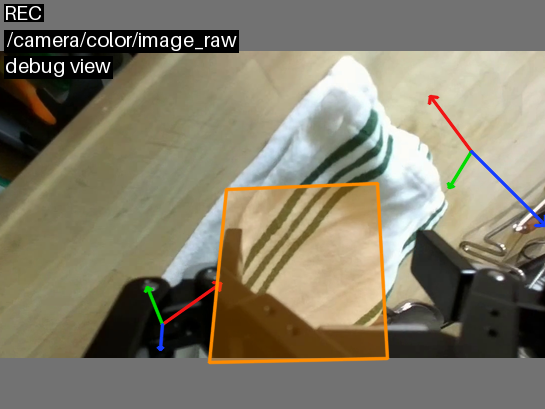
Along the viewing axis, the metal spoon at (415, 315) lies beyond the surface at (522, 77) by 0.07 meters.
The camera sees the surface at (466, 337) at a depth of 0.08 meters.
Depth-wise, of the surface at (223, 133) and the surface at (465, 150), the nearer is the surface at (223, 133).
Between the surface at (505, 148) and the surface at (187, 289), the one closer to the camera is the surface at (187, 289).
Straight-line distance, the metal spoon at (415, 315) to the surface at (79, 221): 0.29 meters.
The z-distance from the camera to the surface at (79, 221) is 0.14 meters.
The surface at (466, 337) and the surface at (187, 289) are 0.08 meters apart.
